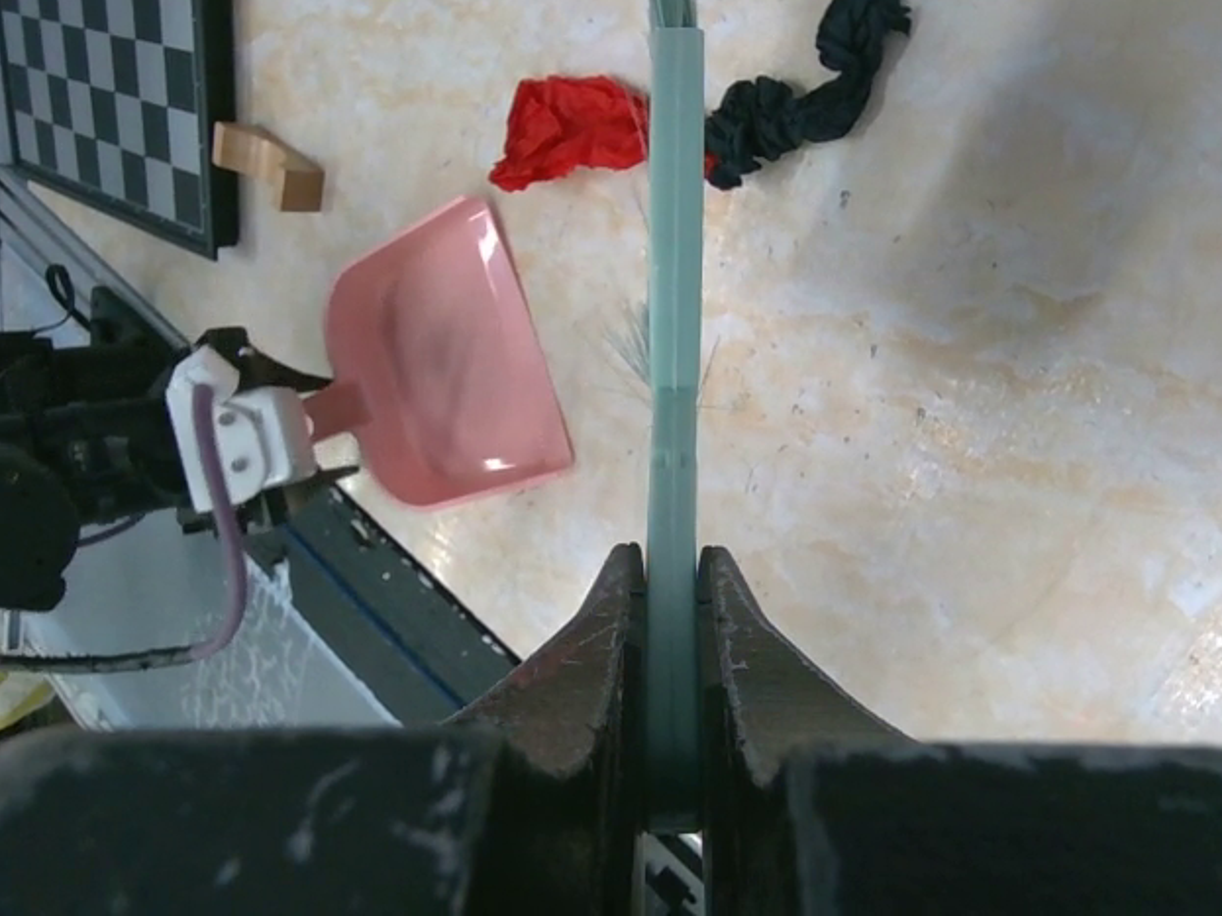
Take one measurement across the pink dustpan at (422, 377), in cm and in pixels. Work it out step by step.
True size ~ 14.6 cm
Edges: (382, 248), (461, 498)
Size in pixels = sqrt((461 - 382)**2 + (498 - 248)**2) = 262 px
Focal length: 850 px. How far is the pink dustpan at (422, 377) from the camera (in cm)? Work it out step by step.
Distance from the camera = focal length * true size / size in pixels = 850 * 14.6 / 262 = 47.4 cm
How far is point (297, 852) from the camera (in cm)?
3.2
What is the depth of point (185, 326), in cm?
62.4
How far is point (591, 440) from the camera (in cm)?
41.0
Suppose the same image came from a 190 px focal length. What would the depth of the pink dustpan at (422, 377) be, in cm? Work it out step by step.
Distance from the camera = focal length * true size / size in pixels = 190 * 14.6 / 262 = 10.6 cm
